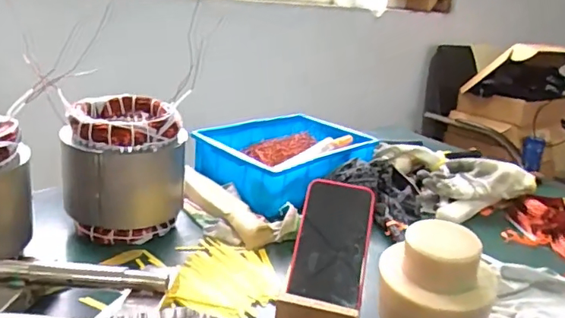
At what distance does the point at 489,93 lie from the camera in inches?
70.57

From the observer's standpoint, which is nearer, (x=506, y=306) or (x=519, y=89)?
(x=506, y=306)

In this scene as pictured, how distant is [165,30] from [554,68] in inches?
55.12

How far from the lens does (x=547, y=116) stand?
183.5cm

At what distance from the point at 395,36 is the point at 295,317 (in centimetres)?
148.3

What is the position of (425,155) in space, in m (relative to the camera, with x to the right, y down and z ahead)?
(0.267, -0.006, 0.977)

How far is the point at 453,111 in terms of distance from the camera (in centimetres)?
185.3

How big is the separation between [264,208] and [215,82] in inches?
36.34

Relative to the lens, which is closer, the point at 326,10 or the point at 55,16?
the point at 55,16

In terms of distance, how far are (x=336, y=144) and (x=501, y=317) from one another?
39.0 cm

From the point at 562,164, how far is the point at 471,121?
2.508 feet

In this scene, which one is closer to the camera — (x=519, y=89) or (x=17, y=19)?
(x=17, y=19)

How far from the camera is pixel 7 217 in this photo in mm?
561

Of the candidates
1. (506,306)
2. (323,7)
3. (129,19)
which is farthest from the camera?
(323,7)

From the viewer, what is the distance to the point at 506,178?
2.923ft

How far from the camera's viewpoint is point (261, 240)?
0.69 meters

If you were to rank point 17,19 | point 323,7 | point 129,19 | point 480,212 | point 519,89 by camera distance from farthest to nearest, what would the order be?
point 519,89 → point 323,7 → point 129,19 → point 17,19 → point 480,212

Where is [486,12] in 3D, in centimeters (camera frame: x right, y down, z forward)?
(74.8, -53.6, 192.3)

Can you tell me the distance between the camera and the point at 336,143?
0.88m

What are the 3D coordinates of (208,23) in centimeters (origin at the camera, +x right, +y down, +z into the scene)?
(-21.0, -38.3, 148.9)

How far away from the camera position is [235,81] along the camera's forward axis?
1669 millimetres

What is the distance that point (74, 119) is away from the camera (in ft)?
2.07

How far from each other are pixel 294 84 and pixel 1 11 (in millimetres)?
961
